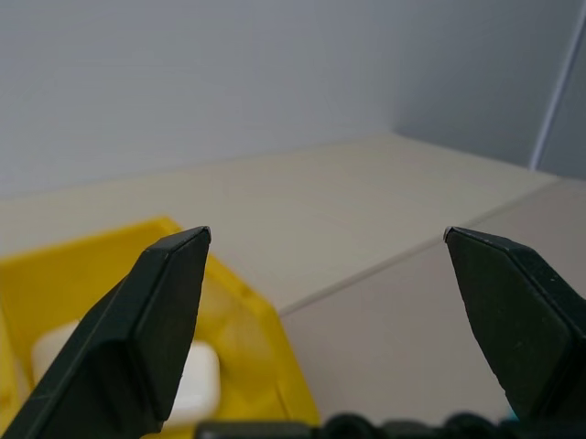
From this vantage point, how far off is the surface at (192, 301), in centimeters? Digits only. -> 8.5
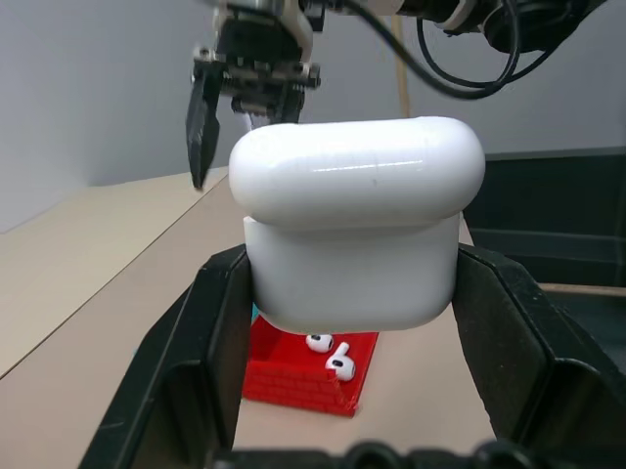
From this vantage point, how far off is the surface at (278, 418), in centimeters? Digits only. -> 21.4
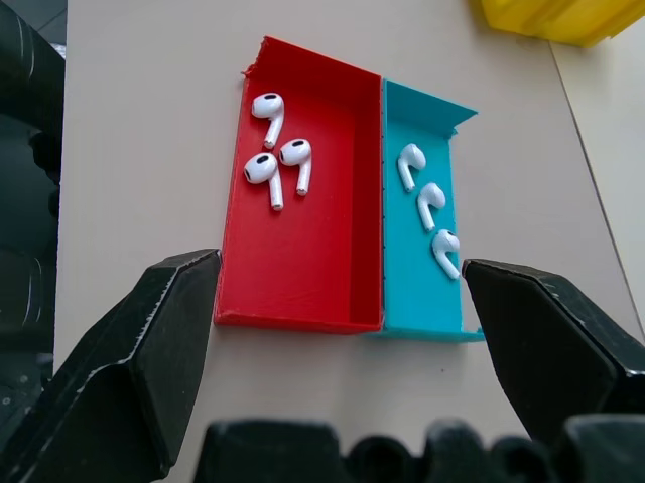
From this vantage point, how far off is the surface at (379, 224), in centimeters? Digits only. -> 20.3
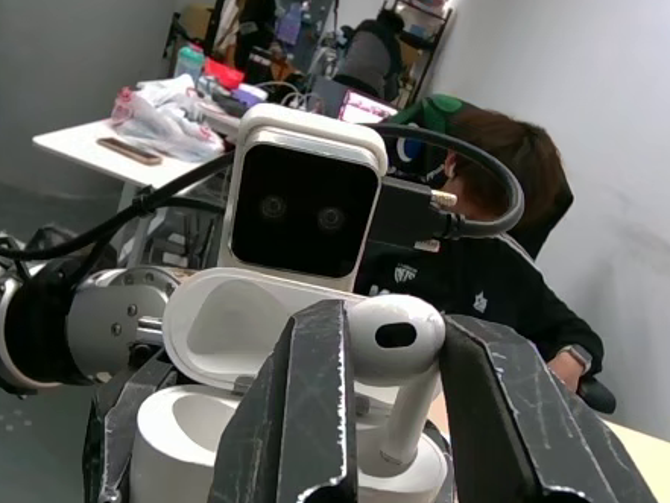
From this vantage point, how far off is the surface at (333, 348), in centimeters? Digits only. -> 7.7
